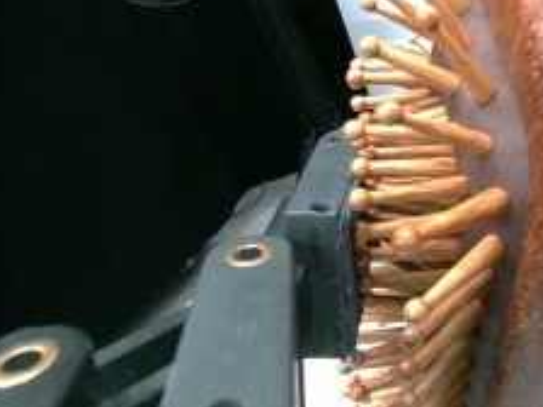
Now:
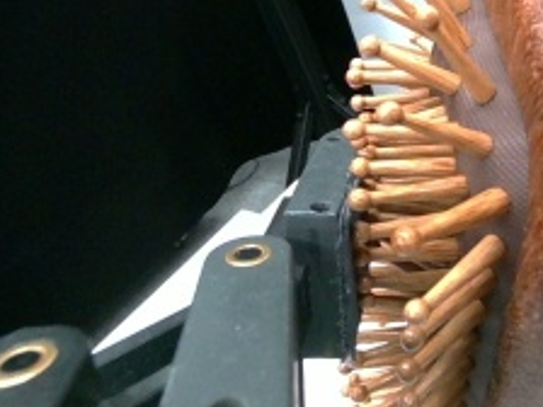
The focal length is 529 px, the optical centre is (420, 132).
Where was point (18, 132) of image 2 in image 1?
[30, 162]
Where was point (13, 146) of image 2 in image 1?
[25, 176]
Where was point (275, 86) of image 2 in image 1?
[281, 113]
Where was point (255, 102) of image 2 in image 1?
[262, 130]
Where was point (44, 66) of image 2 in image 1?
[57, 97]
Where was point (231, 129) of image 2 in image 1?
[238, 156]
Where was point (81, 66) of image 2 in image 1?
[92, 97]
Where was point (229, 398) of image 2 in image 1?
on the gripper
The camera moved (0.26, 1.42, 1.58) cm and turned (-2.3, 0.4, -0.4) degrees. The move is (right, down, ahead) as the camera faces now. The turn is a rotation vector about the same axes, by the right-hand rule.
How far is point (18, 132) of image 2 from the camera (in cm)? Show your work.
Same point in image 1: (30, 162)
Lens distortion: small
Corrected for the turn = (30, 162) rotated by (2.3, -0.4, 0.4) degrees = (25, 138)
Parallax in x = 25 − 18 = 7 px, too small to triangulate
Depth ≈ 110.9 cm
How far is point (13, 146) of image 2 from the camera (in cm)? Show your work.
Same point in image 1: (25, 176)
Lens distortion: small
Corrected for the turn = (25, 176) rotated by (2.3, -0.4, 0.4) degrees = (20, 152)
Parallax in x = 20 − 13 = 7 px, too small to triangulate
Depth ≈ 110.4 cm
